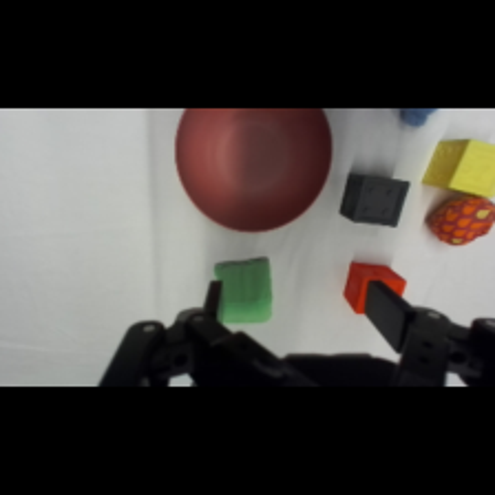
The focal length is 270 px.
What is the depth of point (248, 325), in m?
0.44
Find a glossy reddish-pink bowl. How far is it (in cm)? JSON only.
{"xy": [255, 166], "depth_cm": 35.6}
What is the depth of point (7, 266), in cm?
40.7
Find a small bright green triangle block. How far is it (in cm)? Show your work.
Position in the image: (244, 290)
Edges: (241, 261), (246, 320)
Size in pixels = √((246 - 241)² + (320 - 261)²) = 59 px
Physical size ≈ 8.5 cm
Depth = focal length × physical size / size in pixels = 270 × 8.5 / 59 = 38.9 cm
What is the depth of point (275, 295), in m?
0.42
